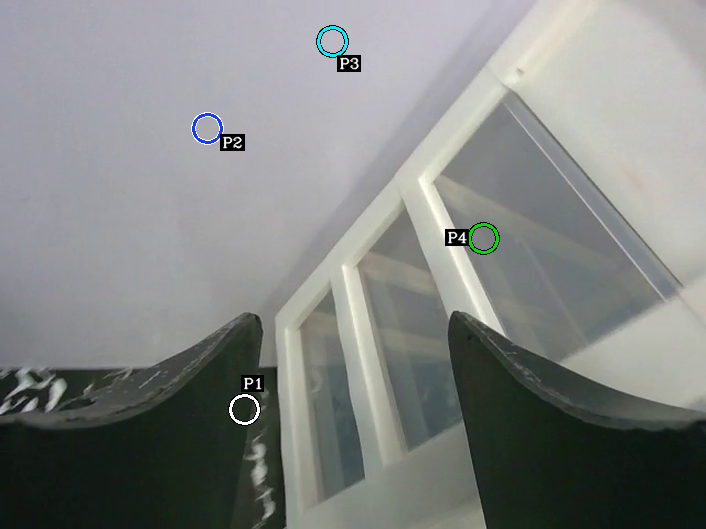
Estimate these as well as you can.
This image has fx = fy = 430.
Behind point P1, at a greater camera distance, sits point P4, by 78 millimetres.
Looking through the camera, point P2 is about 220 millimetres away.
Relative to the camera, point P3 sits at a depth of 197 millimetres.
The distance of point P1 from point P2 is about 152 millimetres.
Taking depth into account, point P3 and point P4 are 116 millimetres apart.
